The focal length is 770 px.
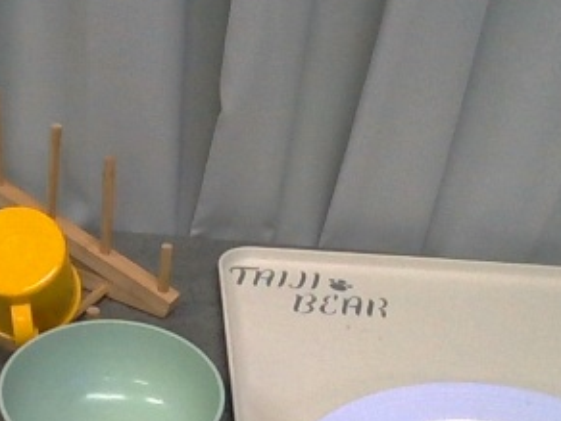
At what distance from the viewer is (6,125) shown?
0.689 m

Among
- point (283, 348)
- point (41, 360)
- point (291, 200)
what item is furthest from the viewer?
point (291, 200)

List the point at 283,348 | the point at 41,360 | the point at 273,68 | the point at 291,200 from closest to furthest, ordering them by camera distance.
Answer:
the point at 41,360 < the point at 283,348 < the point at 273,68 < the point at 291,200

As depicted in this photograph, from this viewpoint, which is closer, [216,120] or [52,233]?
[52,233]

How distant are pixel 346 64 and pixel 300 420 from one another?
1.068ft

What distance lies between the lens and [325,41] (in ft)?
2.289

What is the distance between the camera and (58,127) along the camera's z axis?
2.081 feet

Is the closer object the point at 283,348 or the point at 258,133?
the point at 283,348

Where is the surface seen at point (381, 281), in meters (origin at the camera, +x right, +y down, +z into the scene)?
(0.091, 0.067, 0.733)

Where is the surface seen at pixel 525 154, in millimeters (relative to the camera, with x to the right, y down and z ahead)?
(217, -47, 752)

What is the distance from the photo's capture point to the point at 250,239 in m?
0.773

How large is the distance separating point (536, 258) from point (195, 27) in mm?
400

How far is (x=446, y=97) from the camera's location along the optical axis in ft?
2.324

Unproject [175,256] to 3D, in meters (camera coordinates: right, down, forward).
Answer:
(-0.100, 0.044, 0.727)

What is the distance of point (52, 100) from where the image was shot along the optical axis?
68.3cm

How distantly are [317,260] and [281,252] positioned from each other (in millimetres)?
35

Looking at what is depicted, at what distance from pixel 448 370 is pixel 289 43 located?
0.981ft

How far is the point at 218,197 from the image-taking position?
2.443 feet

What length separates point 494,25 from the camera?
703 mm

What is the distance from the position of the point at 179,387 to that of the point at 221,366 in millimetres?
87

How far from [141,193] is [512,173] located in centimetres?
34.2

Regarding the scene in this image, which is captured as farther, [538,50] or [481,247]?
[481,247]

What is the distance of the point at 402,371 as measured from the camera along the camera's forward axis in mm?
608
